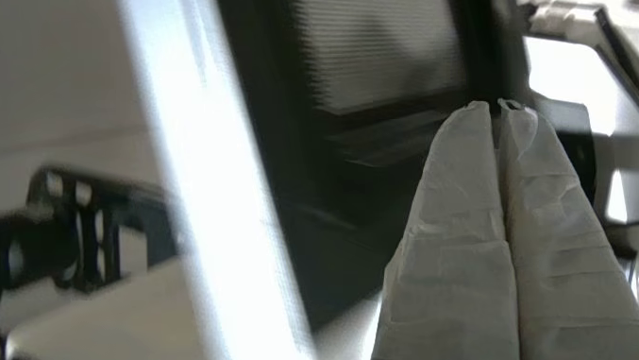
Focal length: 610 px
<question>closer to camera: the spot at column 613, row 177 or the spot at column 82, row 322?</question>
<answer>The spot at column 82, row 322.</answer>
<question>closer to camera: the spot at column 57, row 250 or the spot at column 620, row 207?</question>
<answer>The spot at column 57, row 250.</answer>
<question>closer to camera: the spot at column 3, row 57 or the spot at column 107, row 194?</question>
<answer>The spot at column 107, row 194.</answer>
